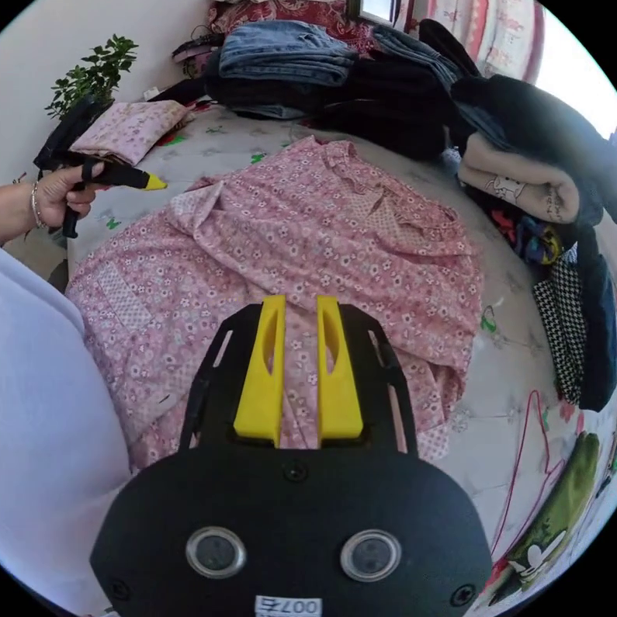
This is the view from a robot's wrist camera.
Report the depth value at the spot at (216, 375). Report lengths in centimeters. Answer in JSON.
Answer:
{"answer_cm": 7.3}
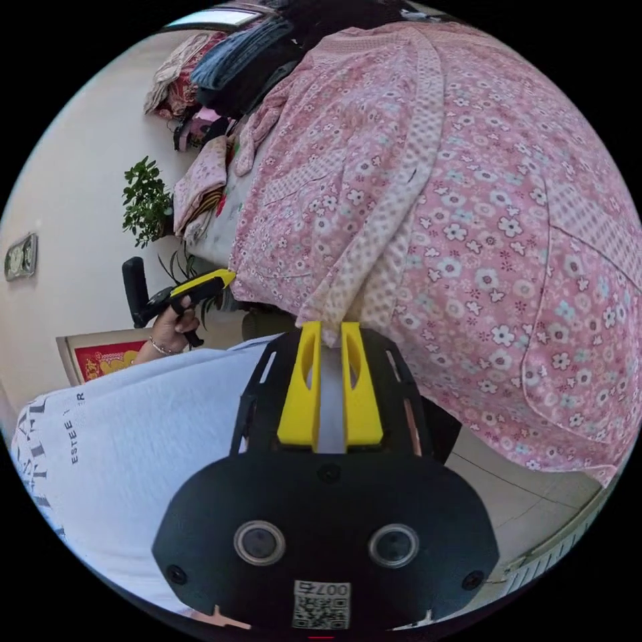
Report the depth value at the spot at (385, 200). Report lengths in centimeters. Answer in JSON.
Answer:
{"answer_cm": 9.9}
